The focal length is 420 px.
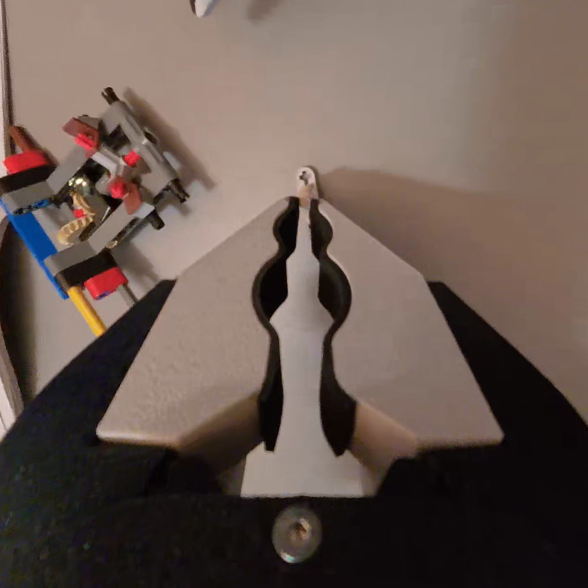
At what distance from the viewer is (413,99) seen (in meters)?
0.151

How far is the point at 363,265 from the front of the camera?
10.2 centimetres

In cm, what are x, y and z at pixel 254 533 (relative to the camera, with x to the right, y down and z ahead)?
(-0.4, 2.8, 5.4)

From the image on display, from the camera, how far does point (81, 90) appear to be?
0.172 metres

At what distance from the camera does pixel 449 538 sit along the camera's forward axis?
0.053m

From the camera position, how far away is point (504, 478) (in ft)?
0.205

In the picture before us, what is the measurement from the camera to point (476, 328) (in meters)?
0.085

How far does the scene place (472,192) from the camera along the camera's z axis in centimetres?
15.7

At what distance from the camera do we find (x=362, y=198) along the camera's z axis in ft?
0.542

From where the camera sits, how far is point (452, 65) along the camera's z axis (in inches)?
5.71

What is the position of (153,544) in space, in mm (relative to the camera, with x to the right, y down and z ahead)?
(-16, 29, 53)
